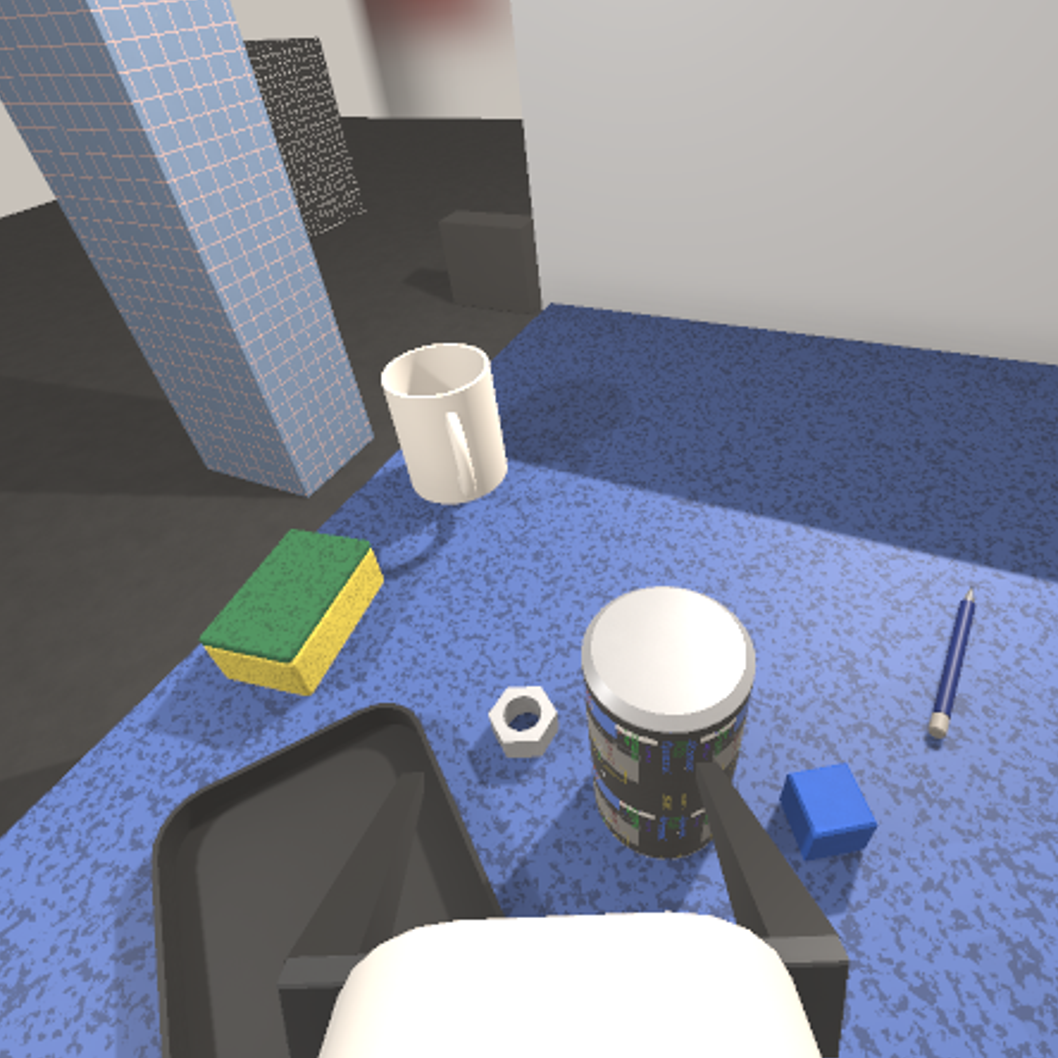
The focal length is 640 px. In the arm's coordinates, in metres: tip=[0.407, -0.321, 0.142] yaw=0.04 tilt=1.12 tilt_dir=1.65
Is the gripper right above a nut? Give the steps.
Nut: pixel (518, 706)
Where the gripper would land if lowered straight down: (587, 932)
Offset right in the picture: about -0.032 m
Offset up in the picture: about 0.106 m
Picture right, in the arm's axes = (cos(yaw), sin(yaw)) = (cos(0.04), sin(0.04)) = (0.999, 0.040)
Picture up, in the arm's axes = (-sin(yaw), cos(yaw)) = (-0.040, 0.999)
Move = offset right * picture right + offset up * picture up = -0.032 * (0.999, 0.040) + 0.106 * (-0.040, 0.999) = (-0.036, 0.105) m
Target = tip + move = (0.407, -0.321) + (-0.036, 0.105) = (0.371, -0.216) m
Length of the move = sqrt((-0.036)^2 + 0.105^2) = 0.111 m
Lined up (within 0.02 m)? 0.111 >= 0.02, so no
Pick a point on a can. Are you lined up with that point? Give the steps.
Can: pixel (663, 713)
Where the gripper would land if lowered straight down: (587, 932)
Offset right in the picture: about 0.035 m
Offset up in the picture: about 0.031 m
Picture right, in the arm's axes = (cos(yaw), sin(yaw)) = (cos(0.04), sin(0.04)) = (0.999, 0.040)
Picture up, in the arm's axes = (-sin(yaw), cos(yaw)) = (-0.040, 0.999)
Move = offset right * picture right + offset up * picture up = 0.035 * (0.999, 0.040) + 0.031 * (-0.040, 0.999) = (0.034, 0.032) m
Target = tip + move = (0.407, -0.321) + (0.034, 0.032) = (0.441, -0.289) m
Length of the move = sqrt(0.034^2 + 0.032^2) = 0.047 m
Lined up (within 0.02 m)? 0.047 >= 0.02, so no
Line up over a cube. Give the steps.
Cube: pixel (828, 811)
Where the gripper would land if lowered straight down: (587, 932)
Offset right in the picture: about 0.109 m
Offset up in the picture: about 0.033 m
Picture right, in the arm's axes = (cos(yaw), sin(yaw)) = (cos(0.04), sin(0.04)) = (0.999, 0.040)
Picture up, in the arm's axes = (-sin(yaw), cos(yaw)) = (-0.040, 0.999)
Move = offset right * picture right + offset up * picture up = 0.109 * (0.999, 0.040) + 0.033 * (-0.040, 0.999) = (0.108, 0.037) m
Target = tip + move = (0.407, -0.321) + (0.108, 0.037) = (0.515, -0.284) m
Length of the move = sqrt(0.108^2 + 0.037^2) = 0.114 m
Lined up already (within 0.02 m)? 0.114 >= 0.02, so no
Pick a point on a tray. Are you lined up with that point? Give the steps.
Tray: pixel (277, 870)
Where the gripper would land if lowered straight down: (587, 932)
Offset right in the picture: about -0.146 m
Offset up in the picture: about 0.032 m
Picture right, in the arm's axes = (cos(yaw), sin(yaw)) = (cos(0.04), sin(0.04)) = (0.999, 0.040)
Picture up, in the arm's axes = (-sin(yaw), cos(yaw)) = (-0.040, 0.999)
Move = offset right * picture right + offset up * picture up = -0.146 * (0.999, 0.040) + 0.032 * (-0.040, 0.999) = (-0.147, 0.026) m
Target = tip + move = (0.407, -0.321) + (-0.147, 0.026) = (0.260, -0.295) m
Length of the move = sqrt((-0.147)^2 + 0.026^2) = 0.149 m
Lined up (within 0.02 m)? 0.149 >= 0.02, so no
